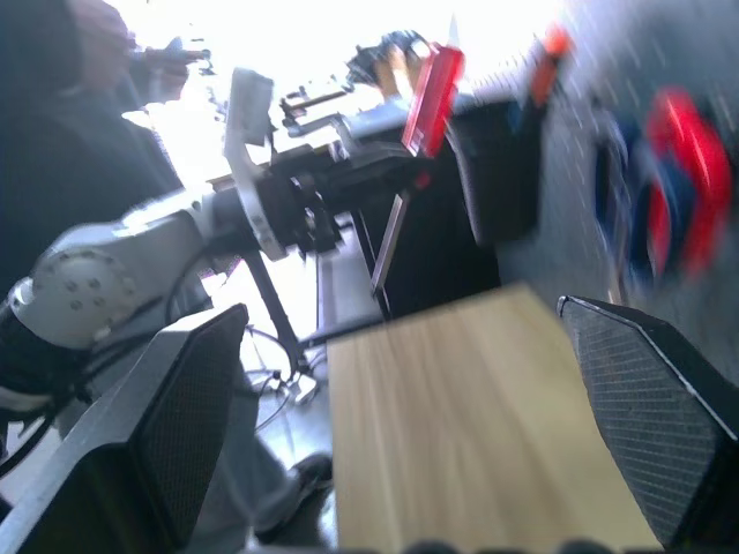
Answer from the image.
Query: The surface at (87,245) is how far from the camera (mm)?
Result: 268 mm
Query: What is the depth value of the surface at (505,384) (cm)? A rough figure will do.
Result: 48 cm
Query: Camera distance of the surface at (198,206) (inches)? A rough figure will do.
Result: 12 in
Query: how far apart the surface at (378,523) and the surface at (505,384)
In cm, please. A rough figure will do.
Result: 19 cm
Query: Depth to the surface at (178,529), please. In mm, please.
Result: 70 mm
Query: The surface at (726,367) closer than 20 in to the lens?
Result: Yes
